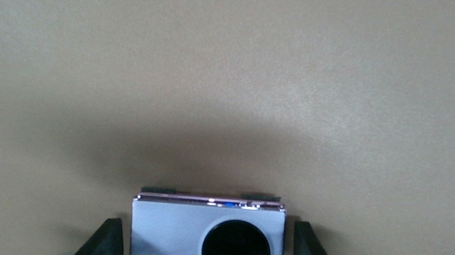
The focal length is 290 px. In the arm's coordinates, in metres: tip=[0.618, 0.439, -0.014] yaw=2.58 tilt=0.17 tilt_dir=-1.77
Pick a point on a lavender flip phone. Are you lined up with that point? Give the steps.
Lavender flip phone: at (207, 247)
Spot straight below the gripper: (210, 227)
Offset right in the picture ~ 0.001 m
Offset up in the picture ~ 0.000 m
Picture right, in the arm's axes = (cos(yaw), sin(yaw)) = (cos(2.58), sin(2.58)) = (-0.846, 0.533)
Picture up, in the arm's axes = (-sin(yaw), cos(yaw)) = (-0.533, -0.846)
Move = offset right * picture right + offset up * picture up = 0.001 * (-0.846, 0.533) + 0.000 * (-0.533, -0.846) = (-0.001, 0.001) m
Target = tip + move = (0.618, 0.439) + (-0.001, 0.001) = (0.617, 0.440) m
Distance to move = sqrt((-0.001)**2 + 0.001**2) = 0.001 m
Lined up (within 0.02 m)? 0.001 < 0.02, so yes
